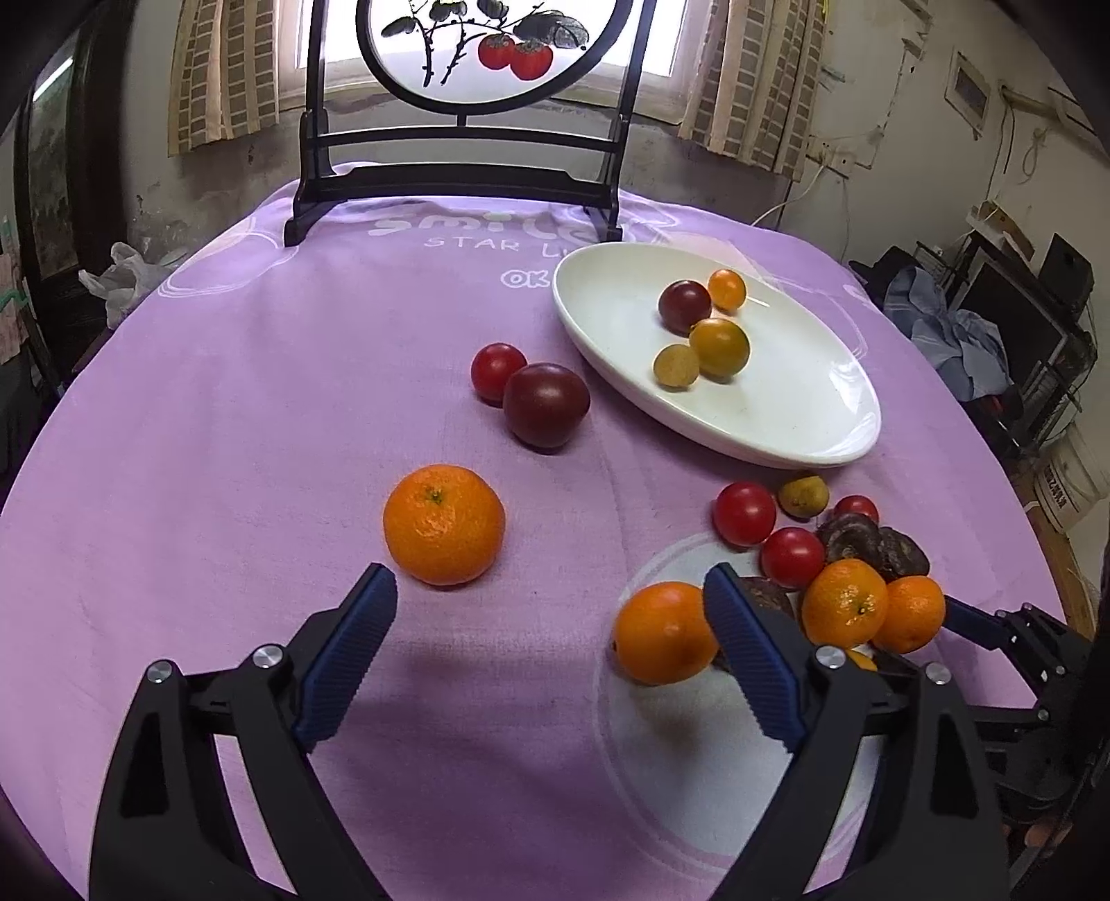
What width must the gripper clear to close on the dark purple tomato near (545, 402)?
approx. 0.038 meters
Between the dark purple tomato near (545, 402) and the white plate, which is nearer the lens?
the dark purple tomato
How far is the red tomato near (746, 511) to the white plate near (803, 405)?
approx. 0.146 meters
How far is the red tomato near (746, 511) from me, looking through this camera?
approx. 0.175 meters
